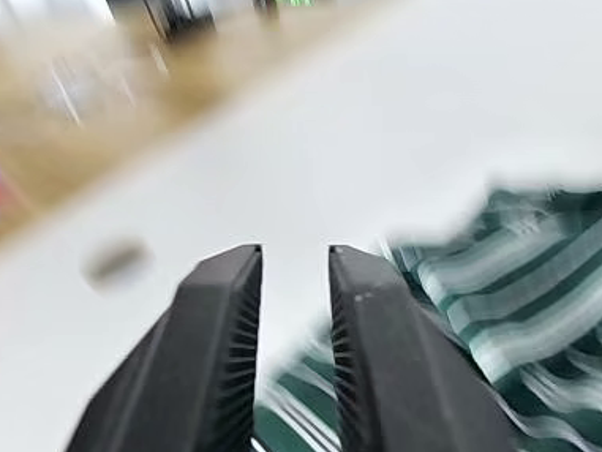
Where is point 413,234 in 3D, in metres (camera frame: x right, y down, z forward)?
(0.065, 0.005, 0.275)

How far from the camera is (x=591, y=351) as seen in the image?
186 mm

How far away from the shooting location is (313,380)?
0.681 ft

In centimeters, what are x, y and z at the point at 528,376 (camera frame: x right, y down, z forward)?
(8.8, 5.8, 18.2)

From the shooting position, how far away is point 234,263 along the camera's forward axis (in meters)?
0.08

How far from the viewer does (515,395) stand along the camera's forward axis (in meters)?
0.18

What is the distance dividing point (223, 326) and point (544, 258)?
0.665ft

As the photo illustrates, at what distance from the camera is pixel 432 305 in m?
0.21

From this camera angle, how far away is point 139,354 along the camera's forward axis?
0.07 metres

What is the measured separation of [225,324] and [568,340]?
17.4cm

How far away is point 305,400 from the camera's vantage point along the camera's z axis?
20.0 centimetres

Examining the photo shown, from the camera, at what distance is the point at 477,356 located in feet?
0.63

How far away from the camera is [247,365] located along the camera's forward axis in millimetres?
71

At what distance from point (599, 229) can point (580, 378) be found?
0.280ft

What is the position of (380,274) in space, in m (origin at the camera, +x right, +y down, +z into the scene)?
(0.013, 0.008, 0.078)
